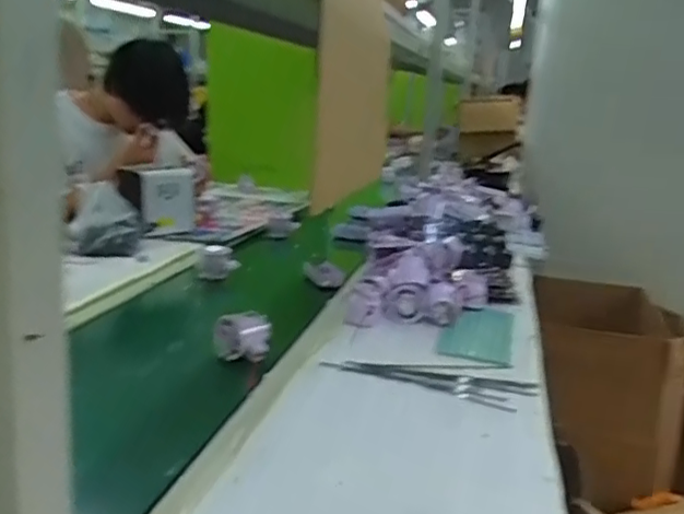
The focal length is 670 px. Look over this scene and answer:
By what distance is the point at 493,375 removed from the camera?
86.7cm

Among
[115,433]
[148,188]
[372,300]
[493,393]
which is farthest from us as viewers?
[148,188]

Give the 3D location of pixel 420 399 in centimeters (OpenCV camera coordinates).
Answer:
(9.0, 16.4, 77.2)

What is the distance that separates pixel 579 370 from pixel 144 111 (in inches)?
49.92

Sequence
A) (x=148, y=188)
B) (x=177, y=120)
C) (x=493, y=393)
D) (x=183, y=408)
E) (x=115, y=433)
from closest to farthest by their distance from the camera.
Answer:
(x=493, y=393) < (x=183, y=408) < (x=115, y=433) < (x=148, y=188) < (x=177, y=120)

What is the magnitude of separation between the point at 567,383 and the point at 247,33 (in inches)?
45.35

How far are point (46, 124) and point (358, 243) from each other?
1282 millimetres

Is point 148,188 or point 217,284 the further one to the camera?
point 148,188

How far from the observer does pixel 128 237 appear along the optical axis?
1294mm

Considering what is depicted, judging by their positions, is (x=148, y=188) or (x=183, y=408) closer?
(x=183, y=408)

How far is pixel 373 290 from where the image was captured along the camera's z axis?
1.02 meters

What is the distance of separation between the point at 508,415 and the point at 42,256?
1.885 ft

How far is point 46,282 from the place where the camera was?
326mm

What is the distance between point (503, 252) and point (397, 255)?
0.25m

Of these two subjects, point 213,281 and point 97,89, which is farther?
point 97,89

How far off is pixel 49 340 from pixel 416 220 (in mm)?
1048

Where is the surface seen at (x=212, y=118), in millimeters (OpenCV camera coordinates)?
(-450, -480, 2333)

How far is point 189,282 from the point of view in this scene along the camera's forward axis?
1.25m

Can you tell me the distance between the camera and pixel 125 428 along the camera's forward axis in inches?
51.27

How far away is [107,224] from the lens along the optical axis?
134.4 cm

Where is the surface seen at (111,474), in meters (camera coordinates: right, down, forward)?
(-0.441, 0.416, 1.288)

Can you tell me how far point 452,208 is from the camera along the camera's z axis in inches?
58.50

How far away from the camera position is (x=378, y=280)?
1054mm
